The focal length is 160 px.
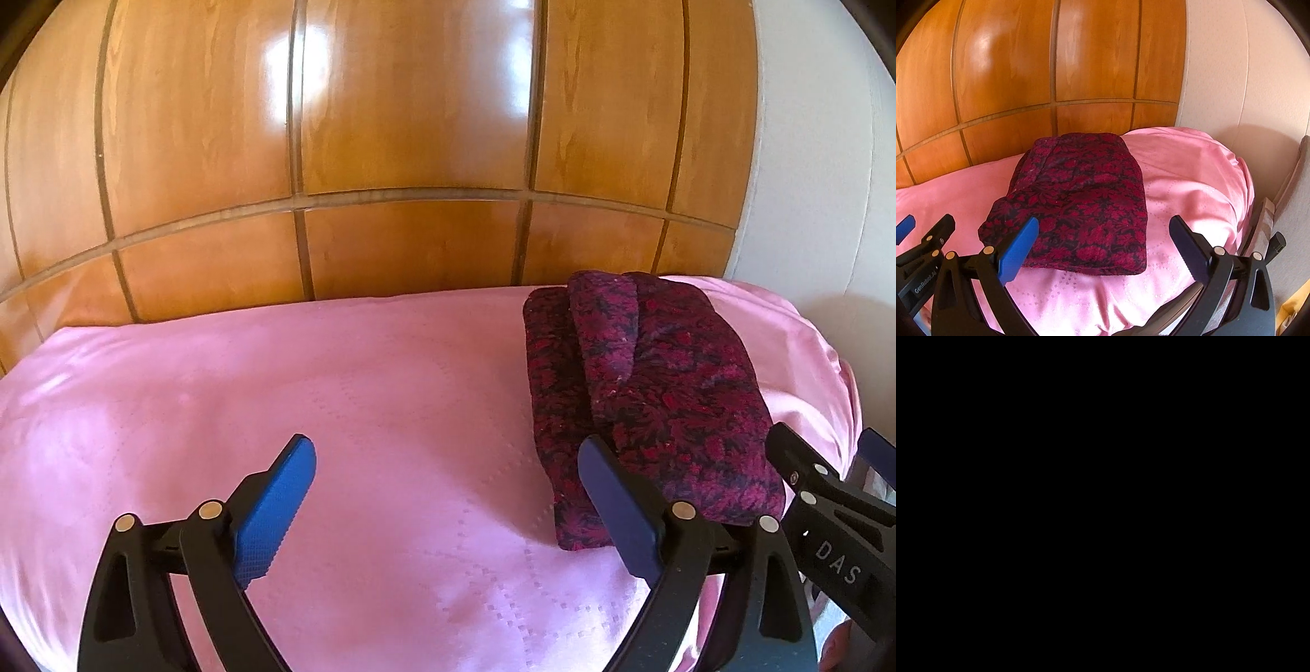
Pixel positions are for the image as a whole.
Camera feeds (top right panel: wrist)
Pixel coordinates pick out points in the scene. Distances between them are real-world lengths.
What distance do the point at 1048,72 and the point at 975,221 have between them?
1.616ft

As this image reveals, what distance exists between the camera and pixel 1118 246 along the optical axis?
0.149 metres

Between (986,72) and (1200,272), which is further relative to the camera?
(986,72)

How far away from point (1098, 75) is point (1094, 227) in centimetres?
56.0

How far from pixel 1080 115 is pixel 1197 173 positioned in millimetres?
474

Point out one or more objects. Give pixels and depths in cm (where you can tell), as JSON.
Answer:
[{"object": "pale wall", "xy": [1232, 77]}, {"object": "garment", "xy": [1077, 194], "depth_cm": 18.1}, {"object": "bedspread", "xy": [1193, 181], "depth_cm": 35.7}]

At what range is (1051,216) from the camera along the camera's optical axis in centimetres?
15.0

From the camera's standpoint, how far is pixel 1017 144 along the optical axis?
1.832 ft

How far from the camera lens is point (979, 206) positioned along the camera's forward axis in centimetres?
30.1

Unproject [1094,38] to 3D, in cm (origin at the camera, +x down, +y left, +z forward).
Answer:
(-47.6, 2.4, 41.8)

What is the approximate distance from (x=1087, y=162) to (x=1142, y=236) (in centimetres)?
12.1

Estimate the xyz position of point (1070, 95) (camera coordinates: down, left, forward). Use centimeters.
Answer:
(-28.8, 11.2, 53.4)

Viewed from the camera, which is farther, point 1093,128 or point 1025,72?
point 1093,128

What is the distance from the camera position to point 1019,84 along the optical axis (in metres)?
0.426

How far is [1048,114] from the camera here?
54.6 centimetres

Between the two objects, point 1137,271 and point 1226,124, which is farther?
point 1226,124

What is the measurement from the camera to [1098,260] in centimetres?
14.1

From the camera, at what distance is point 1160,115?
0.789 m
